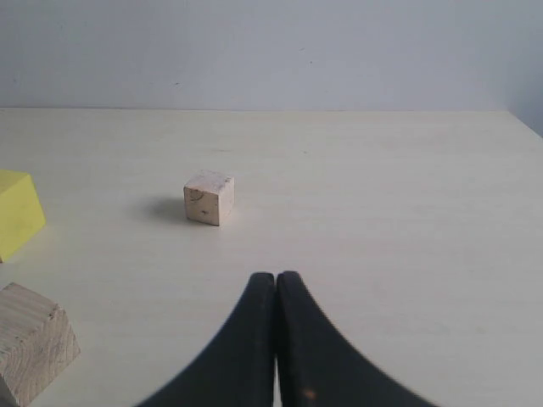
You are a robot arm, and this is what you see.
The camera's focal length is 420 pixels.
Which way should I jog the tool to line it up with the small pale cube at (208, 196), left or right? left
In which direction and by how much should the end effector translate sideways to align with the bright yellow cube at (18, 211) in cm? Use signs: + is left. +23.4
Measured only along the gripper's pointing direction, how far away from the fingertips is the small pale cube at (208, 196) in cm? 28.9
Determine the axial distance between the fingertips and the bright yellow cube at (18, 211). Report lengths in cm. 26.3
